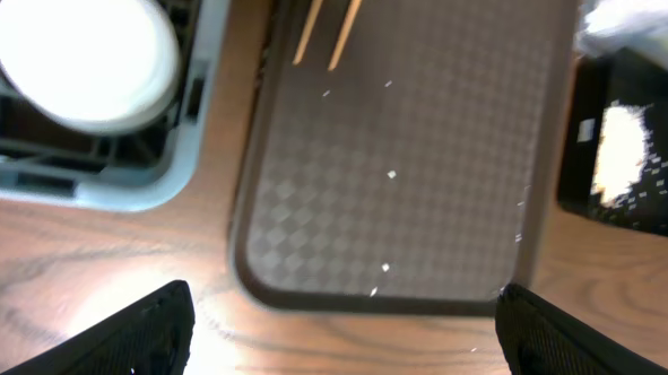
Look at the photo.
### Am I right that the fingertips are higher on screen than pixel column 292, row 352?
yes

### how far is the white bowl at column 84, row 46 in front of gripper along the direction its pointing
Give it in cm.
6.9 centimetres

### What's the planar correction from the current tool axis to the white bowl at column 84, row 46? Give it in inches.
left by 3.8 inches and up by 2.2 inches

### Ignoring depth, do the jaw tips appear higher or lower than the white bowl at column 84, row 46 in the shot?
lower

